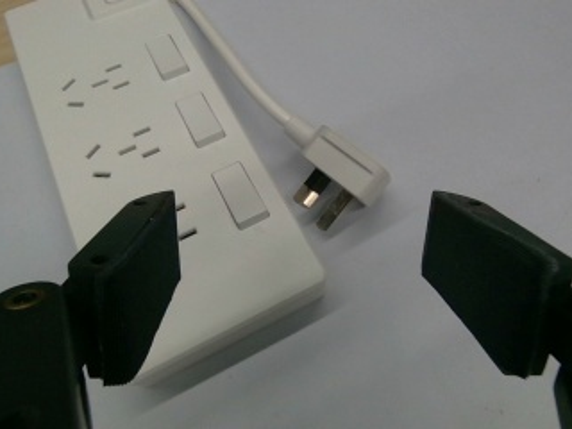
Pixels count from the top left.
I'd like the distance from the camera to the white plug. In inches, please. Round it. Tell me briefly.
6 inches.
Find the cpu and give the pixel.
I don't see the cpu anywhere in the frame.
